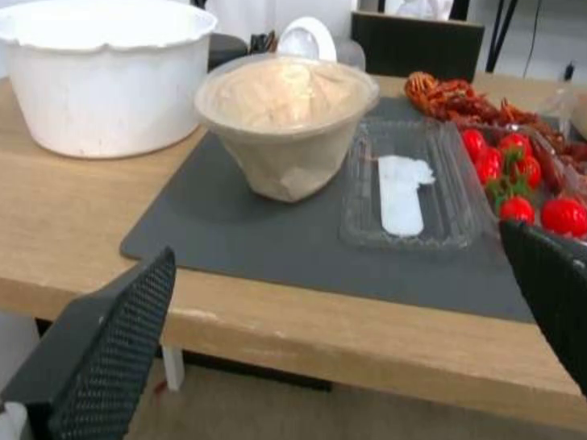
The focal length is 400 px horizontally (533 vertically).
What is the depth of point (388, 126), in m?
0.462
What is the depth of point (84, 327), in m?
0.085
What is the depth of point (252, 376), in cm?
122.4
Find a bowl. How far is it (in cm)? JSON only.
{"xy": [285, 113], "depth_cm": 41.5}
